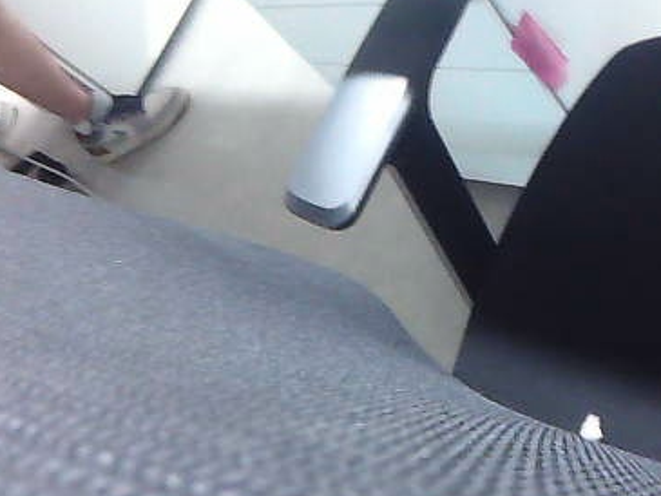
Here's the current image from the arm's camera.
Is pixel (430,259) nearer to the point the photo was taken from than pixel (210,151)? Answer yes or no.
yes

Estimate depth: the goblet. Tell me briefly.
I'd need a view that shows the goblet, and this one doesn't.

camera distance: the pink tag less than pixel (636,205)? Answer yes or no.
no

